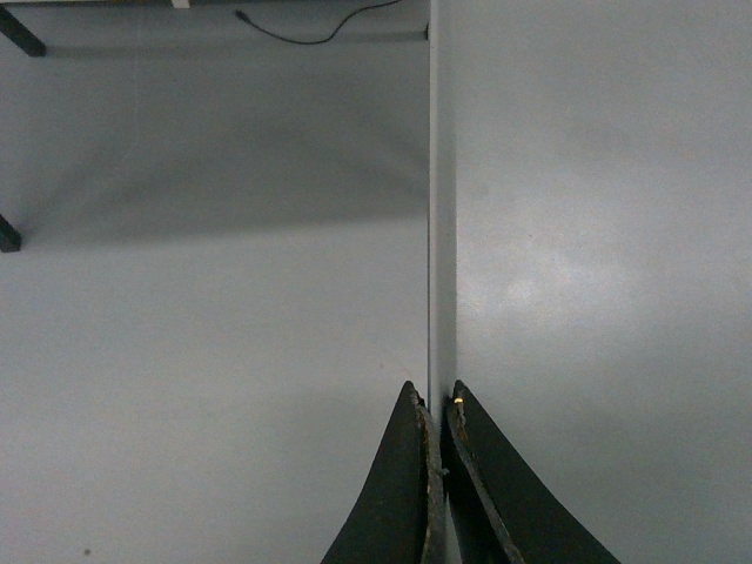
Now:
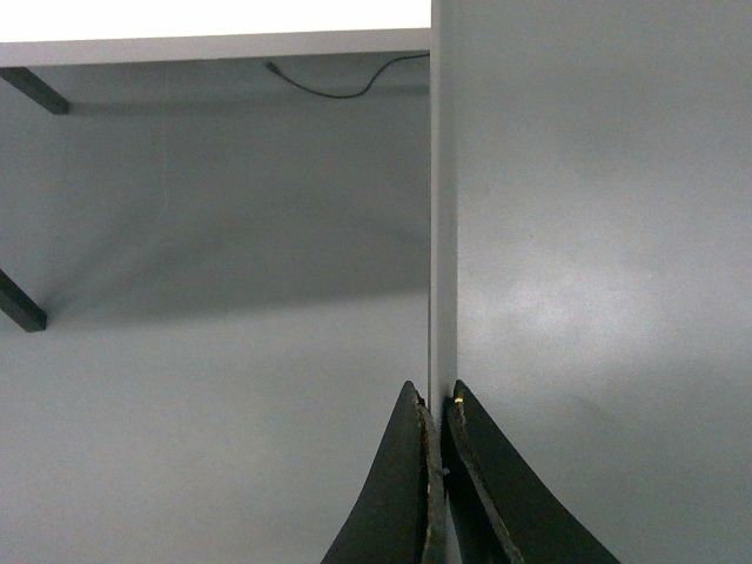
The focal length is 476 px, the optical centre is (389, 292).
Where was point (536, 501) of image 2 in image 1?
on the gripper
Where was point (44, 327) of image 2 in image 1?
[18, 248]
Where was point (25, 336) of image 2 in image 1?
[1, 257]
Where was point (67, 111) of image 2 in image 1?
[43, 53]
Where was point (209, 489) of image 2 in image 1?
[175, 394]
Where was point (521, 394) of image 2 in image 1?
moved
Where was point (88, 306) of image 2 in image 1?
[62, 229]
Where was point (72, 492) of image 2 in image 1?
[45, 397]
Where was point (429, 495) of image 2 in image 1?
on the gripper
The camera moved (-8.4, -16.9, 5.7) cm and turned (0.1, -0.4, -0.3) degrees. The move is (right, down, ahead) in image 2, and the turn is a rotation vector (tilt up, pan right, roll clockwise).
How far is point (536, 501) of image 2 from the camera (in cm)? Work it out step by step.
Match in image 1: it moves with the camera, so can't triangulate
Estimated depth ≈ 6.7 cm
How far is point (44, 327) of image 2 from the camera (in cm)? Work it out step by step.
Match in image 1: (18, 248)
Lens distortion: small
With the camera's turn undone = (18, 248) rotated by (-0.1, 0.4, 0.3) degrees = (24, 247)
Shift in y = 247 - 327 = -80 px
Pixels from centre = 247 - 292 = -45 px
Depth = (focal length × move down - pixels from centre × move ahead) / shift = (476 × (-16.9) - (-45) × 5.7) / (-80) = (-8044.4 - (-256.5)) / (-80) = -7787.9 / (-80) = 97.3 cm
